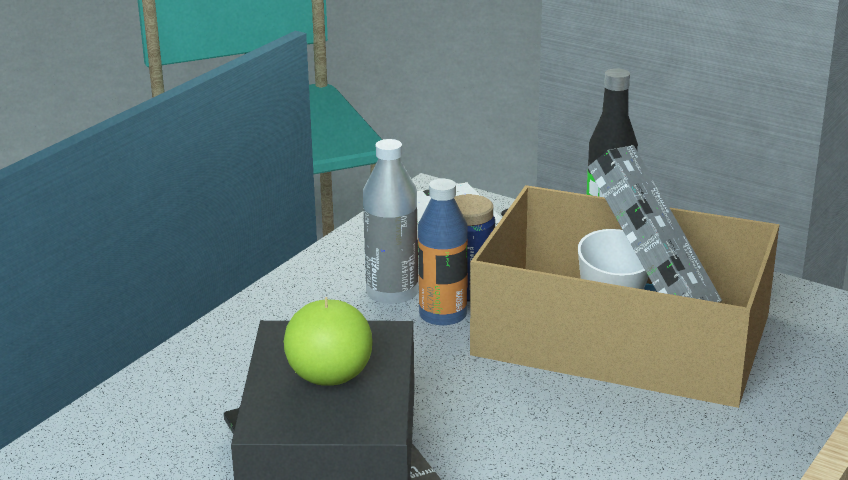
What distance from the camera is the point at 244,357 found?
5.245 ft

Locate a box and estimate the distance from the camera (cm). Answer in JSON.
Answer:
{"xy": [651, 225], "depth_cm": 152.9}

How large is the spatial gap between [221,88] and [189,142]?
88mm

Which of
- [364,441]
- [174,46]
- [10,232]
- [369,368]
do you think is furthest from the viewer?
[174,46]

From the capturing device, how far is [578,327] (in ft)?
5.019

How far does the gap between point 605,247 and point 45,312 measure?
2.254ft

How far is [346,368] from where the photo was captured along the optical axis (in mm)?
1314

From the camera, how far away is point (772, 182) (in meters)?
2.819

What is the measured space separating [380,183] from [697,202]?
1.435m

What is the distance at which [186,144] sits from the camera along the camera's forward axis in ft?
6.195

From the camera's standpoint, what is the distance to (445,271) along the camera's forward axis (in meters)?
1.621

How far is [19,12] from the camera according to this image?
5191mm

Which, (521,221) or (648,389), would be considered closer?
(648,389)

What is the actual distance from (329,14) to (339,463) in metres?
4.001

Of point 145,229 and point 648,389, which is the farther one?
point 145,229

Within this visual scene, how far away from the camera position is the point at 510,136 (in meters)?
4.175

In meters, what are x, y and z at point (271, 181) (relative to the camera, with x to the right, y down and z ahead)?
(-0.221, -0.085, 2.068)

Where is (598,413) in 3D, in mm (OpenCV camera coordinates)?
(183, 182, 1497)
